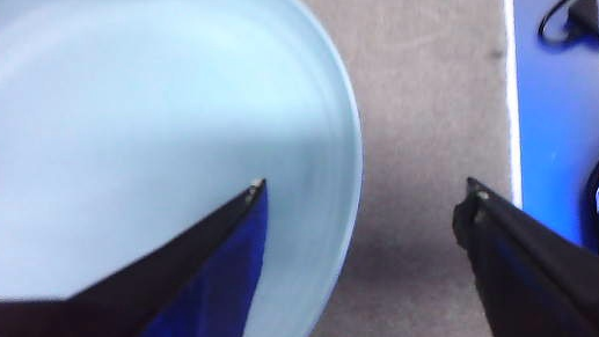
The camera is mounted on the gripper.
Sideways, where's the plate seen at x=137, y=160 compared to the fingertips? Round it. left by 9cm
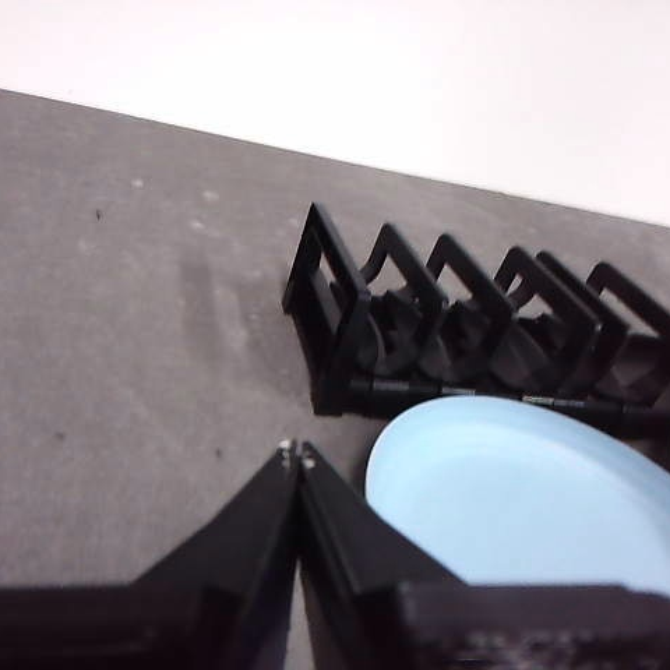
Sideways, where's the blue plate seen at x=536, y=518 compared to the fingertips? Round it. right by 13cm
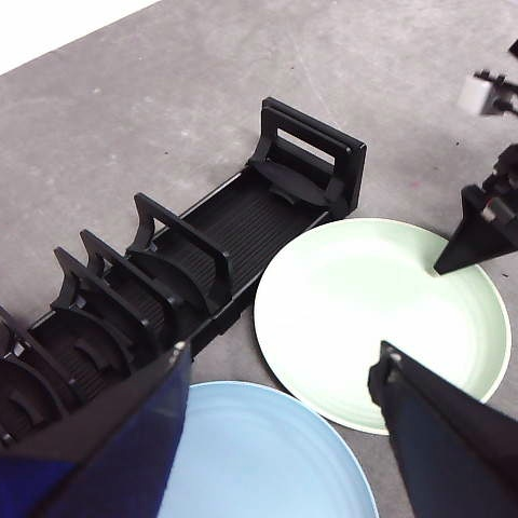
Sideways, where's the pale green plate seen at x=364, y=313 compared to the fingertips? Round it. right by 7cm
